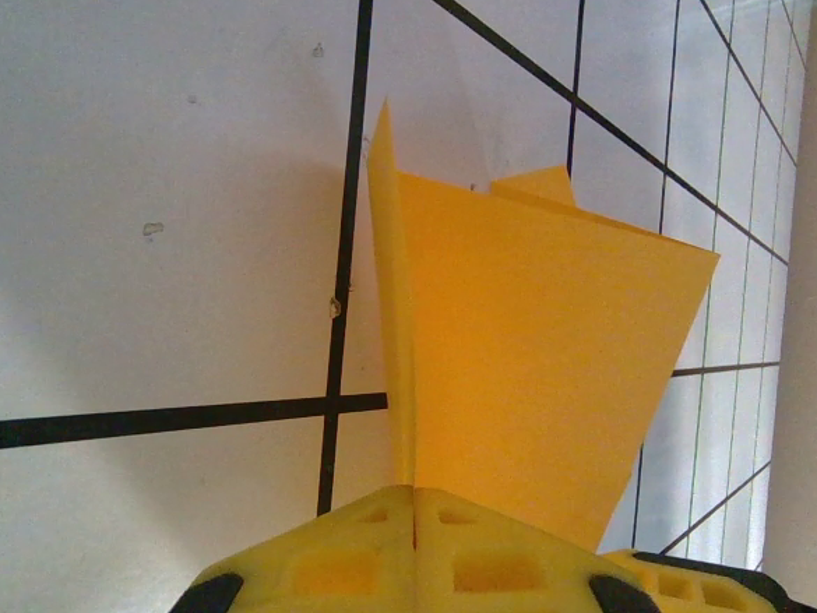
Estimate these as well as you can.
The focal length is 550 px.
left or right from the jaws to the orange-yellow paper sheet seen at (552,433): right
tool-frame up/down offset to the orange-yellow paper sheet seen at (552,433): 0.03 m down
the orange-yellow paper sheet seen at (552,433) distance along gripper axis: 0.06 m
